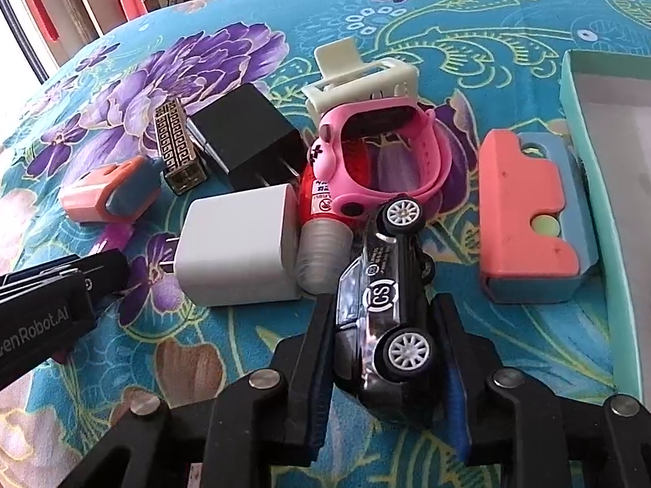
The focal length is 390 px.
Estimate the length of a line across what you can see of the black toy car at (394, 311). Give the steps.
Physical size ≈ 2.6 cm
Opposite edges: (336, 315), (429, 310)
Apparent size = √((429 - 336)² + (315 - 310)²) = 93 px
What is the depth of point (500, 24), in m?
0.243
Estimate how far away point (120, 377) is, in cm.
11.8
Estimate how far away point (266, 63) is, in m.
0.254
